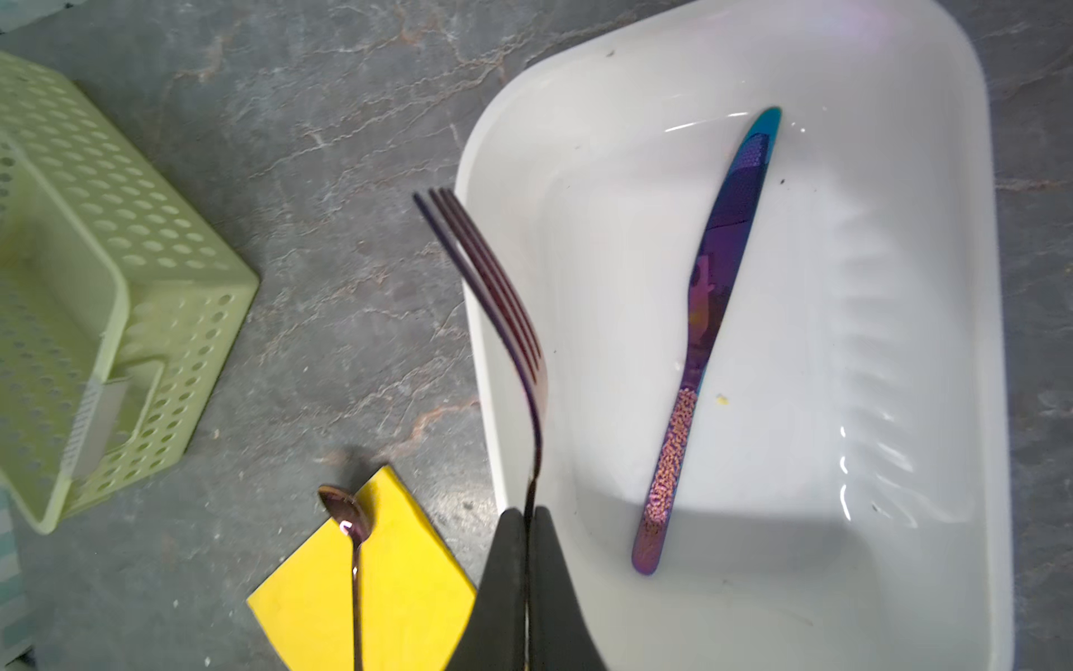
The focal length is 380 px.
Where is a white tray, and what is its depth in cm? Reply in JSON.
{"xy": [836, 555], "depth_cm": 18.2}
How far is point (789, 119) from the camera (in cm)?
16.5
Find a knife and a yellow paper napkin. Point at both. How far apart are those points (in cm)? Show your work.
Knife: at (721, 253), depth ~ 17.9 cm
Yellow paper napkin: at (415, 583), depth ~ 26.4 cm
Gap across the image ~ 26.5 cm
Depth gap = 26.4 - 17.9 = 8.5 cm
Total distance = sqrt(gap across the image**2 + depth gap**2) = sqrt(26.5**2 + 8.5**2) = 27.8 cm
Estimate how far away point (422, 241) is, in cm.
23.4
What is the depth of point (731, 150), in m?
0.17
